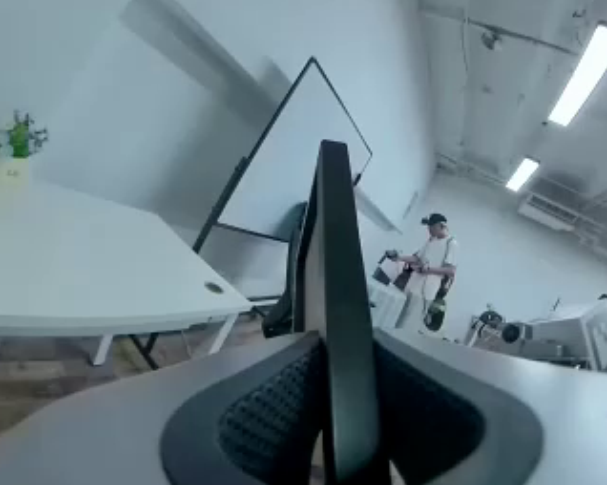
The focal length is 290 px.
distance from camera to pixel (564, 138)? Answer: roughly 248.3 centimeters
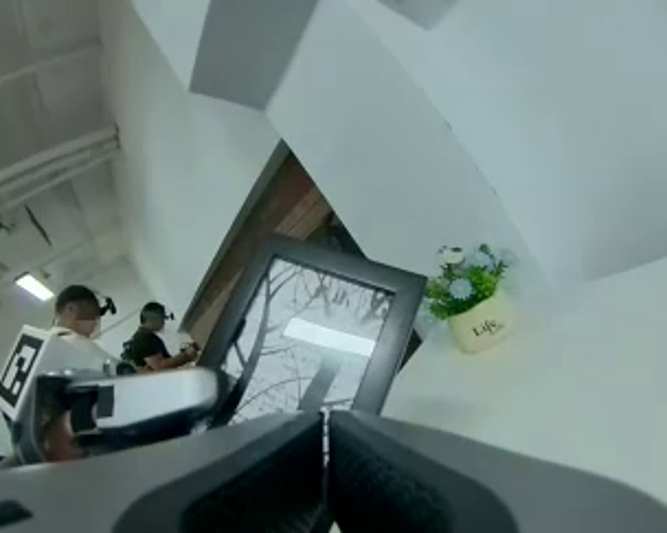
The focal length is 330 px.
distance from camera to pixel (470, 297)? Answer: roughly 51.0 centimeters
